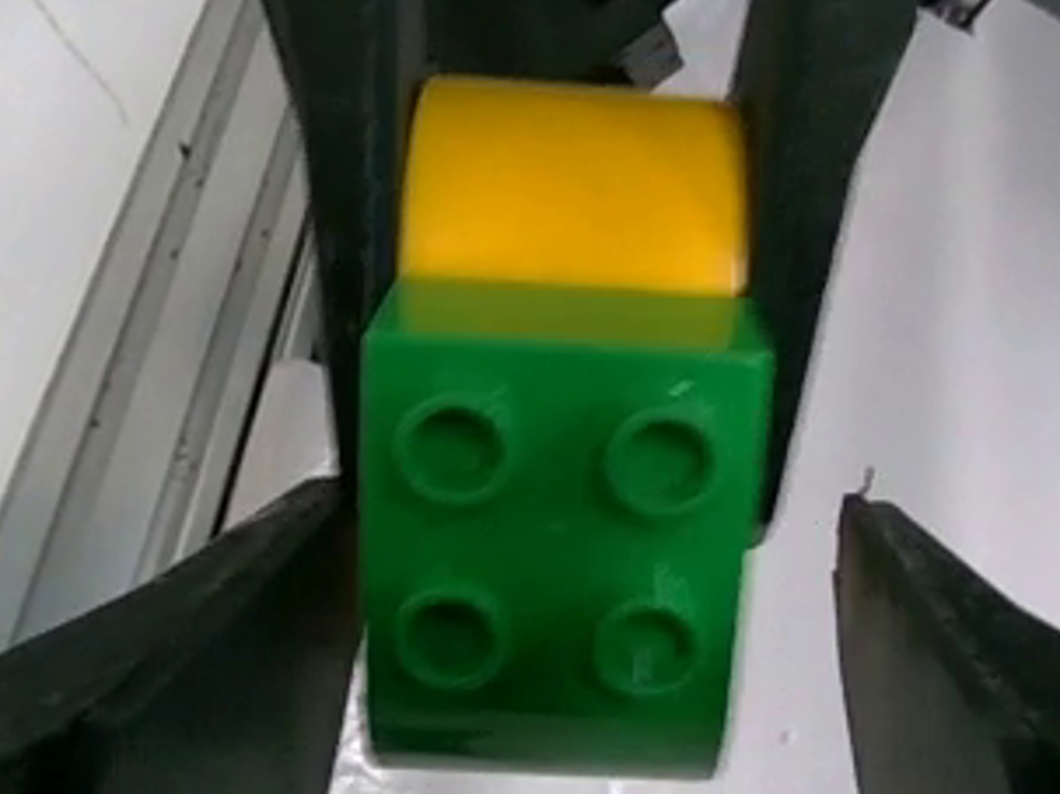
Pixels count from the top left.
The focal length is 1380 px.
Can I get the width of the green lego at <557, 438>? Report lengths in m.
0.033 meters wide.

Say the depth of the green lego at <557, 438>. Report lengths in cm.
Roughly 11.5 centimeters.

